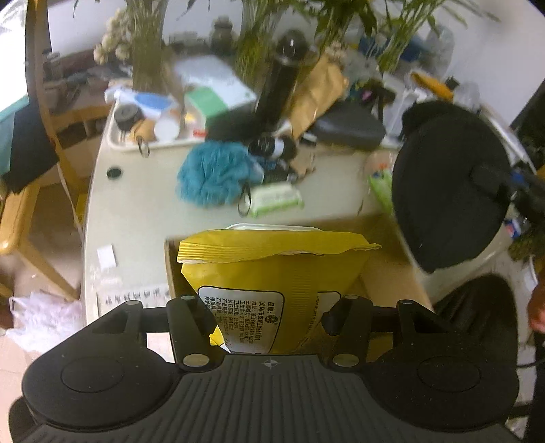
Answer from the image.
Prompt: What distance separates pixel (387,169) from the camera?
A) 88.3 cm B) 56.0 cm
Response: B) 56.0 cm

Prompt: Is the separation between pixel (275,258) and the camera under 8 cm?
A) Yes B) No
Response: B) No

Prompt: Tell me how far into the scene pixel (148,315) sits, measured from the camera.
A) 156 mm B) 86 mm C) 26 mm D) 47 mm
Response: B) 86 mm

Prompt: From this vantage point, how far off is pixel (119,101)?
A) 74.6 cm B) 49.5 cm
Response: B) 49.5 cm

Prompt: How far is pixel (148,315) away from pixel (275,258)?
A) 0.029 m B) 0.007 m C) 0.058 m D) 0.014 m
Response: C) 0.058 m

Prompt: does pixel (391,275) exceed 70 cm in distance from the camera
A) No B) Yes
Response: A) No

